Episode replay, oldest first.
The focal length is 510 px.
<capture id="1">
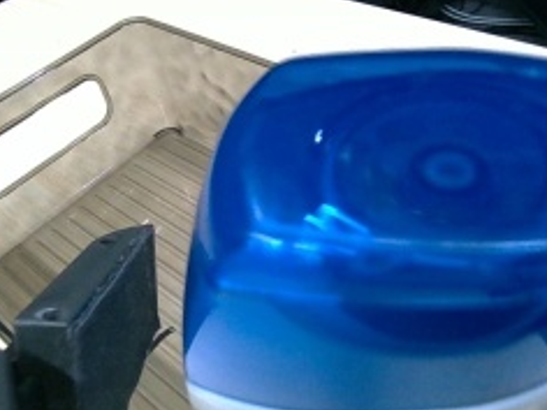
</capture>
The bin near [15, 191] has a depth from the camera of 26.1 centimetres.
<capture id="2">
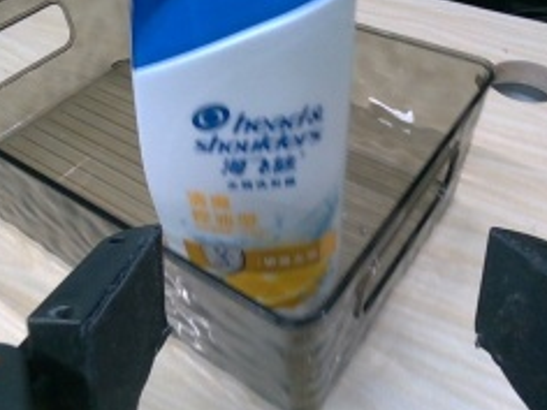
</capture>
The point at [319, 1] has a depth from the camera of 11.3 centimetres.
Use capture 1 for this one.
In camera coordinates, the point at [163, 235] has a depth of 26.8 centimetres.
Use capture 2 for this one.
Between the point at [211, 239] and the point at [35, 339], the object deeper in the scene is the point at [211, 239].
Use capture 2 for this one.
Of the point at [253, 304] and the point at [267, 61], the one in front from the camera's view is the point at [267, 61].
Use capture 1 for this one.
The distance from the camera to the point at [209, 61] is 26.6 centimetres.
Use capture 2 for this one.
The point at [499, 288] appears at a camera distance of 9.1 centimetres.
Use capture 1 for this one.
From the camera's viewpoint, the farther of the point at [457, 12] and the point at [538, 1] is the point at [457, 12].
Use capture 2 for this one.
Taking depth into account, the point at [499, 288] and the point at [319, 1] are 7.1 centimetres apart.
